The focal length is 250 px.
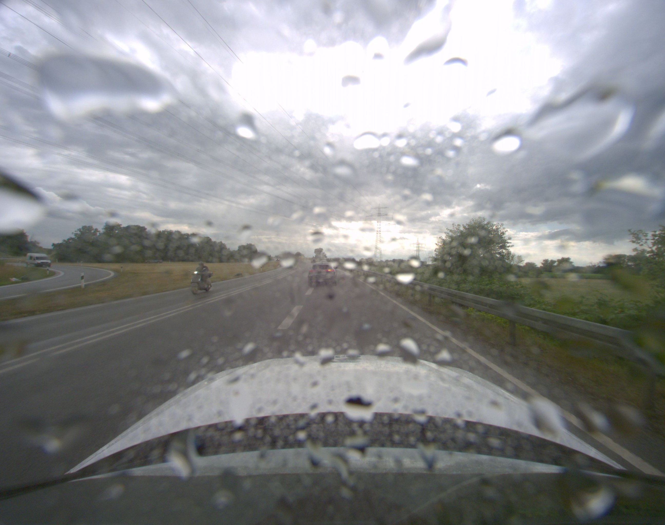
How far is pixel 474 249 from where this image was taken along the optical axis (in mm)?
14218

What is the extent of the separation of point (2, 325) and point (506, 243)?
69.2 feet

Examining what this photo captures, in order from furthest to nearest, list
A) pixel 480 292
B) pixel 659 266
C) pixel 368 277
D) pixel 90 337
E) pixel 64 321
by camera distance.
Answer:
pixel 368 277, pixel 480 292, pixel 64 321, pixel 659 266, pixel 90 337

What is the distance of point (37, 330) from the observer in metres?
6.13

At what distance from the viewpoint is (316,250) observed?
1422 cm

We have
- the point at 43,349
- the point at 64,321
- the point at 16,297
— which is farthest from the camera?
the point at 16,297

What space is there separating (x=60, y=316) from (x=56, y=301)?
6277 mm

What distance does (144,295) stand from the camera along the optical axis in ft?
41.9

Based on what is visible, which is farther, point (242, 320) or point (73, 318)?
point (73, 318)

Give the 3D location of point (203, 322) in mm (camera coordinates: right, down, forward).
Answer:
(-3583, 1643, 6683)

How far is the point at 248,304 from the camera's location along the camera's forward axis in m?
9.35

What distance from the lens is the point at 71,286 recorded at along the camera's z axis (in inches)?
727

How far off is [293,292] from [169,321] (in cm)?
626

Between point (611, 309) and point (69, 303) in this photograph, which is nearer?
point (611, 309)

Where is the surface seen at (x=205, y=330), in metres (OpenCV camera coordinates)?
(-3.12, 1.62, 5.89)

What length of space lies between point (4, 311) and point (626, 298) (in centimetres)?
2013

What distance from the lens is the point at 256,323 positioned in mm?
6300

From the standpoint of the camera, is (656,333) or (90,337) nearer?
(90,337)

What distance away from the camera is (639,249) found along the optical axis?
6312 mm

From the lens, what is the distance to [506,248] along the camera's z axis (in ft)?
48.6

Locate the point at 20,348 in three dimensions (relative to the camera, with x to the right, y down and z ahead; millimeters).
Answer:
(-6082, 1657, 4779)

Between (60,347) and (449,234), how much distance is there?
17613 mm

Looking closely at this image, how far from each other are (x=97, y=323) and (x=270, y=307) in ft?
15.1
